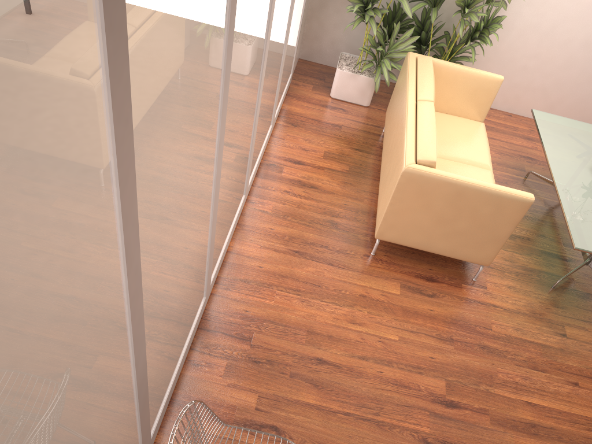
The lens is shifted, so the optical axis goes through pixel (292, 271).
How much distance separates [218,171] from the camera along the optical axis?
246 cm

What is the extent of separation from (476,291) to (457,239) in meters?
0.46

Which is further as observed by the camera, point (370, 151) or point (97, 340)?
point (370, 151)

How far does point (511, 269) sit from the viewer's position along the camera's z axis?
3.96 metres

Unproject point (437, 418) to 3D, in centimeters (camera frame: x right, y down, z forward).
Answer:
(84, 85, 296)

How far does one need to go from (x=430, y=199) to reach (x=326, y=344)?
3.83 ft

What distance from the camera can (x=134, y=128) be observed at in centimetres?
123

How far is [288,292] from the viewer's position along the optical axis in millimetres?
3395

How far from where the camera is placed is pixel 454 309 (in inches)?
140

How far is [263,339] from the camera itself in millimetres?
3108

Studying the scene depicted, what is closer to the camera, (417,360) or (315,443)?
(315,443)

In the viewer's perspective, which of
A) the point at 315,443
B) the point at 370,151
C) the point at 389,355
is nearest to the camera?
the point at 315,443

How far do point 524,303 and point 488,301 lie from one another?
0.29 m

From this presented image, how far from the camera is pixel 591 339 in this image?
3.60m

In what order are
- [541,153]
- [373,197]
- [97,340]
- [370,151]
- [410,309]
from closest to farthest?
1. [97,340]
2. [410,309]
3. [373,197]
4. [370,151]
5. [541,153]

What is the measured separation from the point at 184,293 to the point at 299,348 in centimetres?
98

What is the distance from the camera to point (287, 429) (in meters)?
2.75

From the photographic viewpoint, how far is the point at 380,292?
3.54 metres

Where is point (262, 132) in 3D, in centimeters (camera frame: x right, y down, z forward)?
(-23, -107, 391)

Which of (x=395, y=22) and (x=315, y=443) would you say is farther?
(x=395, y=22)

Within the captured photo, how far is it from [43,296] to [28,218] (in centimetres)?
19

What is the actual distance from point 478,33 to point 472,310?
263 centimetres

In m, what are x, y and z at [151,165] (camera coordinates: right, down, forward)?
(-0.39, -0.30, 1.43)
